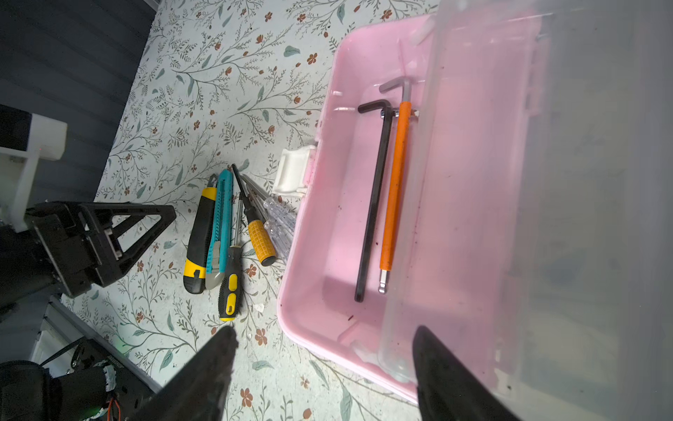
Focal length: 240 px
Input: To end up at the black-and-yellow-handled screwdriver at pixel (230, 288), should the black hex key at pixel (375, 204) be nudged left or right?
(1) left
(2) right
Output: (1)
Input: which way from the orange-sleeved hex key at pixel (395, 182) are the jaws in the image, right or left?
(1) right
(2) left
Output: (2)
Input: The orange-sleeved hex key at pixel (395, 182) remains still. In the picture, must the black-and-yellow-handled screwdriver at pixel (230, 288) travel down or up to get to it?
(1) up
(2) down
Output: (1)
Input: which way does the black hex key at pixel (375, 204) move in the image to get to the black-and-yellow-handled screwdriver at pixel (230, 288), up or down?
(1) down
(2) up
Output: (1)
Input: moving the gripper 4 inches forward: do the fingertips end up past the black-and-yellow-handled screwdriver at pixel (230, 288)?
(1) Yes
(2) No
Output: (2)
